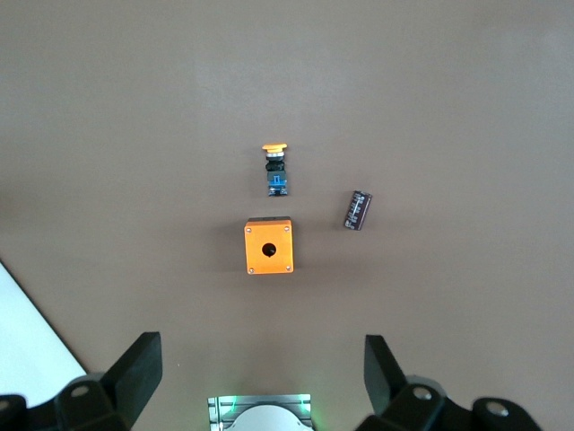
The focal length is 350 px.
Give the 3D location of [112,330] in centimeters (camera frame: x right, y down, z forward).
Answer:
(-32.3, 20.8, 62.9)

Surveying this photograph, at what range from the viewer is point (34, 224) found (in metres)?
0.582

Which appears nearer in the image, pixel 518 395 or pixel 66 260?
pixel 66 260

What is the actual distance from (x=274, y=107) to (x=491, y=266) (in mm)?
467

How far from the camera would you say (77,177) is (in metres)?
0.566

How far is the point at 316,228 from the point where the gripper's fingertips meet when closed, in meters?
0.434

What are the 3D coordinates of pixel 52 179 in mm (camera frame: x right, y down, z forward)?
(-390, -62, 566)

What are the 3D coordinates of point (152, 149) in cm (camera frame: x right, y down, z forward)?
(-22.0, -10.9, 55.9)

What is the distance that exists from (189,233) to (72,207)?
200mm

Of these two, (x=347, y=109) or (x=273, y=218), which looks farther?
(x=273, y=218)

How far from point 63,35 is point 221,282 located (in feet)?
1.501

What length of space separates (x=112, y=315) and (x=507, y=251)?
0.713m

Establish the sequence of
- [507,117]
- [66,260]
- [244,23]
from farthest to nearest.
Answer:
[66,260]
[507,117]
[244,23]

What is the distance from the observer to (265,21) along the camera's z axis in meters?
0.519

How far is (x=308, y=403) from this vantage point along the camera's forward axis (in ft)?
2.200

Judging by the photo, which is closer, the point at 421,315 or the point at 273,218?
the point at 273,218

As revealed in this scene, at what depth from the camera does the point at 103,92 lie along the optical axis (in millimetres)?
538

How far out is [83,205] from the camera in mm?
577

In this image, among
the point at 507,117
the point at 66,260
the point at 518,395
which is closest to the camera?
the point at 507,117

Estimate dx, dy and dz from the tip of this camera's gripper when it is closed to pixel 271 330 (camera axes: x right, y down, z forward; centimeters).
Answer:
(-2.2, 14.8, 47.0)

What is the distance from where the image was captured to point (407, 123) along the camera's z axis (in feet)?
1.824

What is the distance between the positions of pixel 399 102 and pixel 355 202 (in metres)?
0.172

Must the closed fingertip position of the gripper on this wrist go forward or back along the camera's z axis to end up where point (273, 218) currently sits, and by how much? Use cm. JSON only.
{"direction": "forward", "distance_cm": 42.1}

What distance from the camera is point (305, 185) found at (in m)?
0.575

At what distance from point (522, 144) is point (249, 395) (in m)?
0.660

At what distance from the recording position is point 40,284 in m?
0.607

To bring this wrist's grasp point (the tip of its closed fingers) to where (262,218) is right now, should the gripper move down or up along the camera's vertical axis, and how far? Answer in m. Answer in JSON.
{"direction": "up", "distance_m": 0.057}
